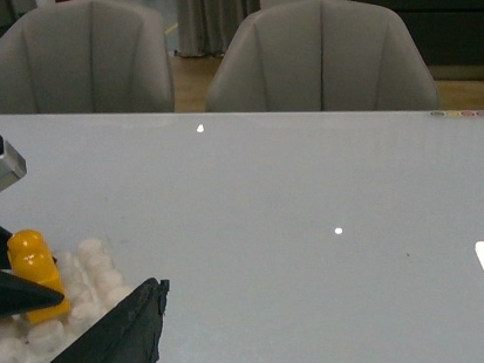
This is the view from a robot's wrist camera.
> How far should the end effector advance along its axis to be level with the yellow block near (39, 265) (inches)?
About 8.7 in, forward only.
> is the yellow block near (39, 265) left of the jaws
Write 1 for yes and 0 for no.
1
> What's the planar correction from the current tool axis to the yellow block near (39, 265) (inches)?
The gripper should go 8.9 in left and 7.3 in down.
